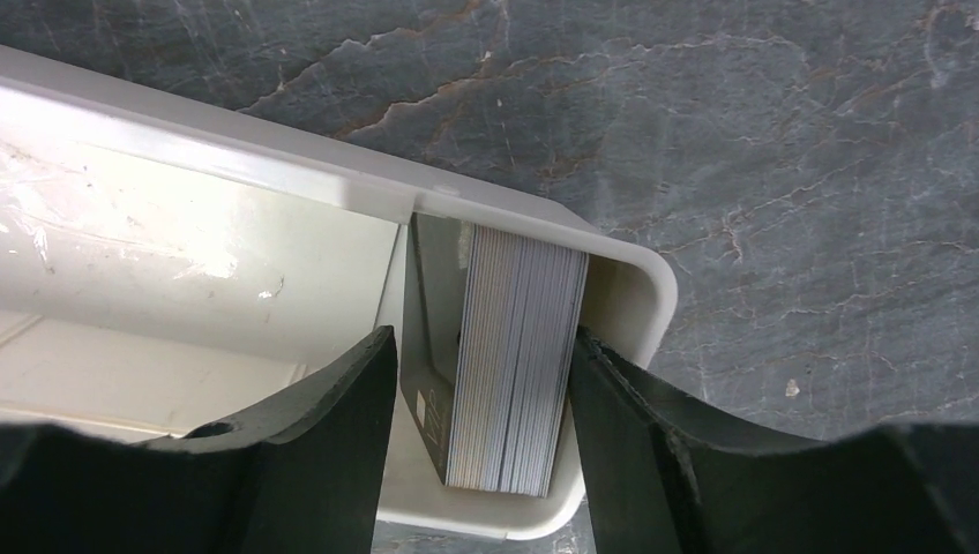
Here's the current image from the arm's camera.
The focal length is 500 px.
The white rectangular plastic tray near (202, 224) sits 0.098 m from the gripper's fingertips.
